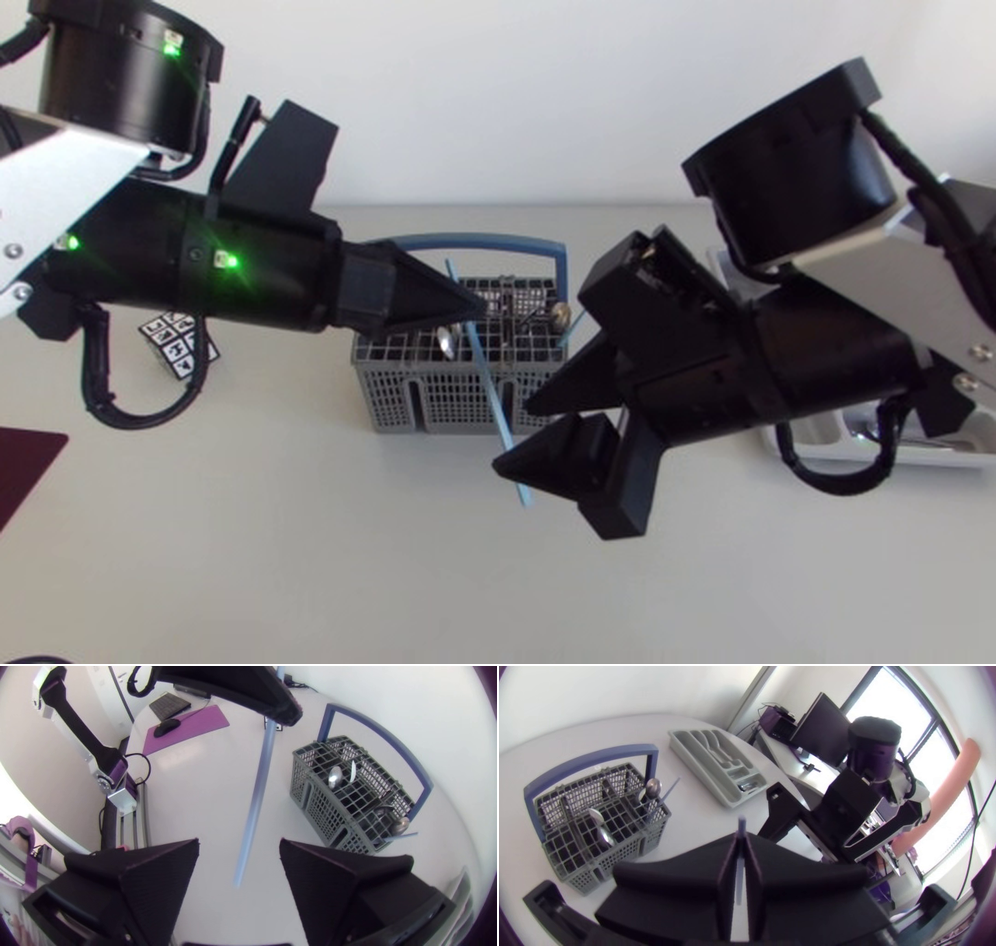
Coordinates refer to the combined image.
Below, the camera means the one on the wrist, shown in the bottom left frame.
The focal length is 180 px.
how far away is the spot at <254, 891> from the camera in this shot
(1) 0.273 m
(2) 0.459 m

1

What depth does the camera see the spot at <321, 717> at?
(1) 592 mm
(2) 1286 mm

1

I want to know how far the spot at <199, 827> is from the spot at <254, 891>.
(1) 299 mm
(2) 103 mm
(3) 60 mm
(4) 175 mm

4

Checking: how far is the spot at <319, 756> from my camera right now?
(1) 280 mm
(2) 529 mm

1

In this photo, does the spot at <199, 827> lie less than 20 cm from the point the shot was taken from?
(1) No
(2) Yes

1

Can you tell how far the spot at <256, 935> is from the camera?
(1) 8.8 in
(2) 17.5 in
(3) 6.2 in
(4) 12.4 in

1

